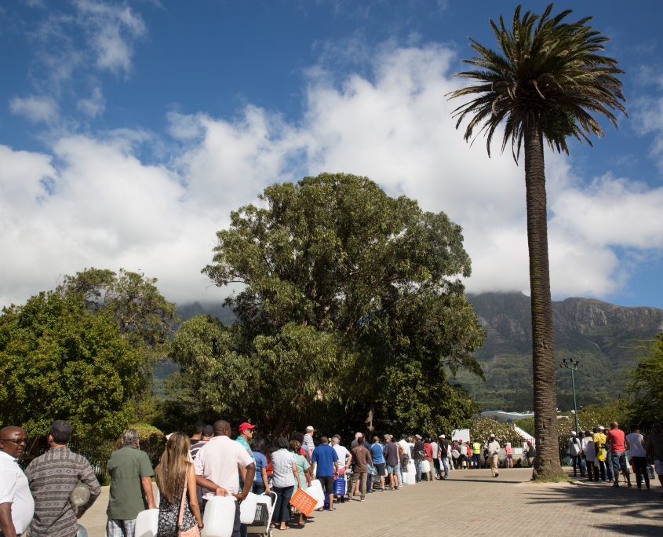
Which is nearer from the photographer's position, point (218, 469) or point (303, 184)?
point (218, 469)

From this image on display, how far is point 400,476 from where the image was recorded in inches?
725

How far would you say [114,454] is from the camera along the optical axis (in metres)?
5.91

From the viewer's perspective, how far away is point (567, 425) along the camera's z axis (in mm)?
35031

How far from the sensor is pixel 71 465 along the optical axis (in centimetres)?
476

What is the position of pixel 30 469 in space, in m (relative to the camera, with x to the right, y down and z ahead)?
(-2.59, 1.74, 4.73)

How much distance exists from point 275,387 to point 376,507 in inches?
442

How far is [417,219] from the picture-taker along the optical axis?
26.4m

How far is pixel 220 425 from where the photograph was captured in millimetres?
6168

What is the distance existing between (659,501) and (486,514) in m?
4.04

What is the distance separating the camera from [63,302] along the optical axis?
27.2 m

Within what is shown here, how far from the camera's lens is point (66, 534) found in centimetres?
459

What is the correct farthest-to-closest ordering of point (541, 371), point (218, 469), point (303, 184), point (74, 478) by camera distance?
point (303, 184)
point (541, 371)
point (218, 469)
point (74, 478)

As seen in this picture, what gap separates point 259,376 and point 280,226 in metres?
7.05

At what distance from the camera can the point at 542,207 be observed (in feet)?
58.7

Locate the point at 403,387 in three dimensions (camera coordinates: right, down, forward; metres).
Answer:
(3.65, 6.01, 27.70)

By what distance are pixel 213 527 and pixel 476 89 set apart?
16.7m

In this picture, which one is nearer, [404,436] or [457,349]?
[404,436]

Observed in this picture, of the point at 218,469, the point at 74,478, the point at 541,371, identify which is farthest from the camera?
the point at 541,371

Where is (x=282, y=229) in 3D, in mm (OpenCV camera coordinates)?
(-2186, -1745, 24609)

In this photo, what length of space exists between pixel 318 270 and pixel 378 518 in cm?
1549

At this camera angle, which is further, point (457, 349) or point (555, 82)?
point (457, 349)

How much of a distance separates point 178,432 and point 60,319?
2342 centimetres
